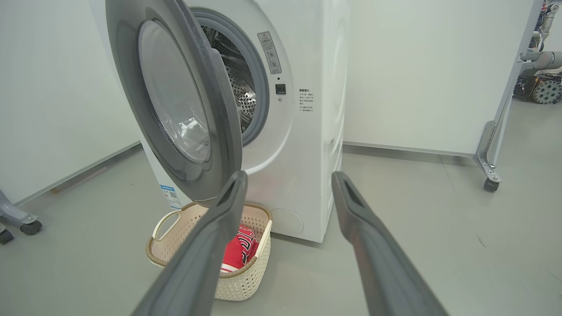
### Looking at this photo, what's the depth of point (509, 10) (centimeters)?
about 62.0cm

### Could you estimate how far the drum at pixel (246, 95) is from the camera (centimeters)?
about 50.9cm

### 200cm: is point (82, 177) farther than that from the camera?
no

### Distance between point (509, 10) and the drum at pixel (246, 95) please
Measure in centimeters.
about 88.7cm

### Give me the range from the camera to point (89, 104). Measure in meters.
about 1.026m

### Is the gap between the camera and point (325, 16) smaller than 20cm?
no

